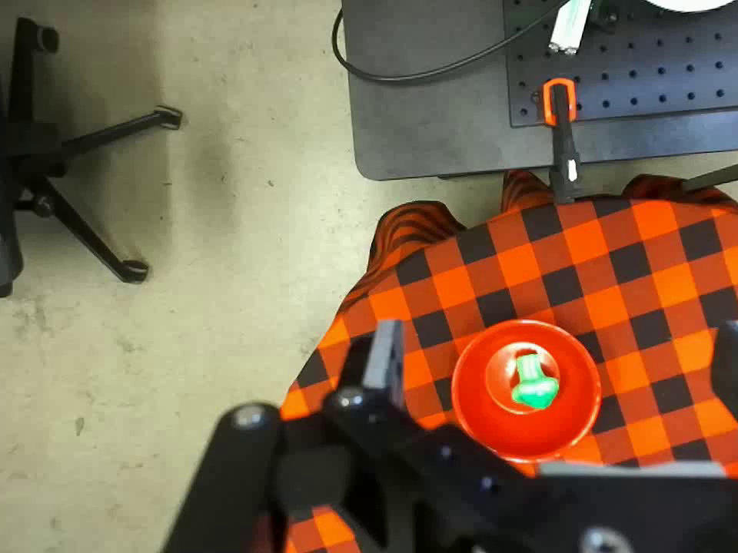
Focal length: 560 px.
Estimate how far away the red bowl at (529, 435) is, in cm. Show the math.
Real size: about 16.7 cm
Opposite edges: (465, 349), (589, 430)
Size in pixels = sqrt((589 - 465)^2 + (430 - 349)^2) = 148 px
Distance = focal length * real size / size in pixels = 560 * 16.7 / 148 = 63.2 cm
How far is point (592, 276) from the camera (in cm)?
66.6
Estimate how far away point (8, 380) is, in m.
1.65
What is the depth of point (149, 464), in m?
1.64
